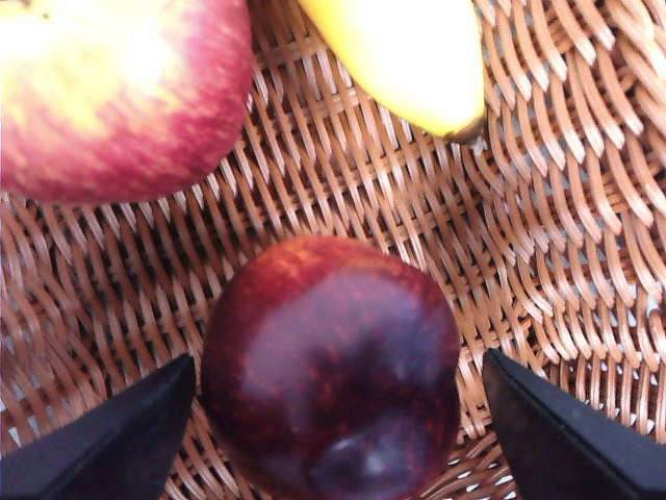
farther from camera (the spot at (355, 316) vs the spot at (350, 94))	the spot at (350, 94)
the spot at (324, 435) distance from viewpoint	8.8 cm
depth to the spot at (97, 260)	14.2 cm
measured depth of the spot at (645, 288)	11.9 cm
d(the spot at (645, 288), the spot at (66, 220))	16.0 cm
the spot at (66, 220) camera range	14.0 cm
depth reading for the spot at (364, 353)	8.9 cm
